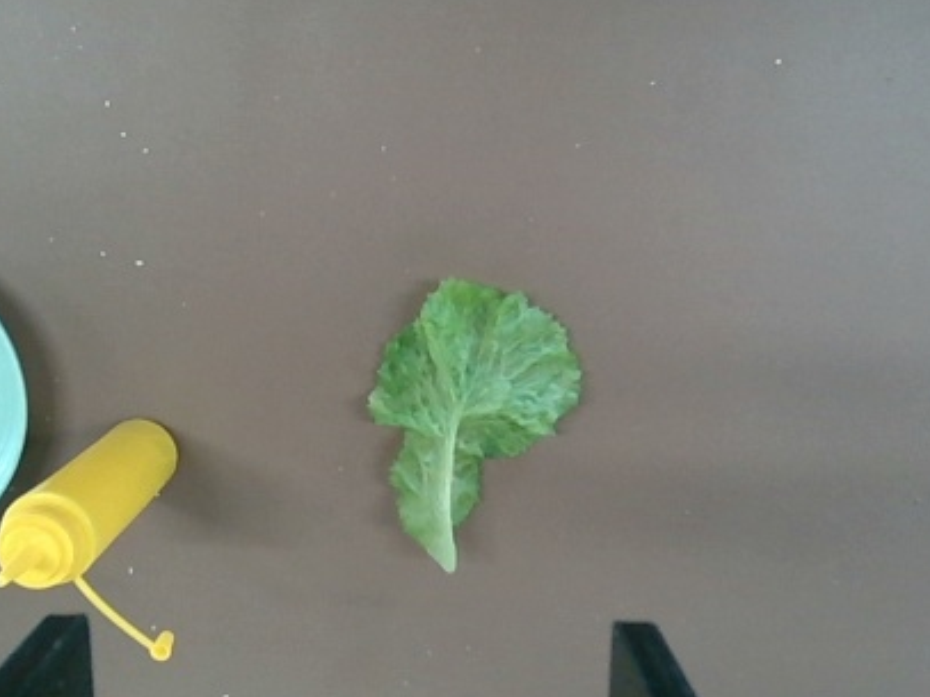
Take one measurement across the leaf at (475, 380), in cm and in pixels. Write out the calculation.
Real size: about 13.9 cm
Edges: (395, 489), (531, 306)
Apparent size = sqrt((531 - 395)^2 + (489 - 306)^2) = 228 px
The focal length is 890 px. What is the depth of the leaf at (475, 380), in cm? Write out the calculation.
Distance = focal length * real size / apparent size = 890 * 13.9 / 228 = 54.3 cm
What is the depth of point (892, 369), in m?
0.537
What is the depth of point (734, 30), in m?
0.504
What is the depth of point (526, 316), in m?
0.526
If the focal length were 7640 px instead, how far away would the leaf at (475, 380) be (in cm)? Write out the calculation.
Distance = focal length * real size / apparent size = 7640 * 13.9 / 228 = 465.8 cm
